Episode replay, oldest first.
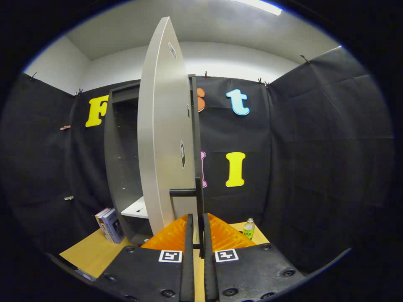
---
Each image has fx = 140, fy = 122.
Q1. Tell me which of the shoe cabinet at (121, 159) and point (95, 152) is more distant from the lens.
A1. That's point (95, 152).

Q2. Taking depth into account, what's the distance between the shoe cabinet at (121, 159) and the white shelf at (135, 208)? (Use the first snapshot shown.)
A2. Approximately 10.6 inches.

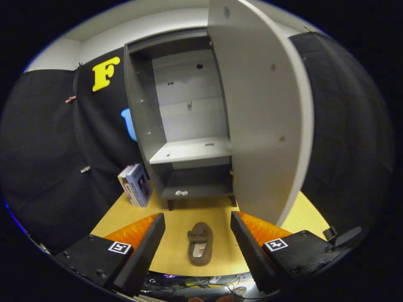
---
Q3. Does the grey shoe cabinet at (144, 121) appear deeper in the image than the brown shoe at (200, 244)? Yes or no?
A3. yes

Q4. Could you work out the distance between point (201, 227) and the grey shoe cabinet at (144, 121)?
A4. Straight line: 21.6 inches.

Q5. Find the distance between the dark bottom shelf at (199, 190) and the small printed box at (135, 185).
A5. ~12.7 inches

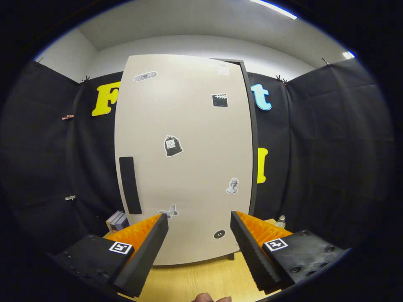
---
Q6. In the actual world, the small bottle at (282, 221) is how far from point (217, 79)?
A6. approx 29.8 inches

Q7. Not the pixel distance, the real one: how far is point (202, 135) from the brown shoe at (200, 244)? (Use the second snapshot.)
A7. Roughly 24.1 inches.

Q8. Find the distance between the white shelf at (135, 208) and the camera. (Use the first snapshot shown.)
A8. Its depth is about 20.7 inches.

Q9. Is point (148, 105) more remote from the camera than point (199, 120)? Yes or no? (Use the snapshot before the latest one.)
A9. no

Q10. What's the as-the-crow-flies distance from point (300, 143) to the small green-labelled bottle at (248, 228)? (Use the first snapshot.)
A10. Close to 28.5 inches.

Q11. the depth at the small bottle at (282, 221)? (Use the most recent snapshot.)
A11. 20.5 inches or so.

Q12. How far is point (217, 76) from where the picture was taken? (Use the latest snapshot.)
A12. Roughly 13.3 inches from the viewpoint.

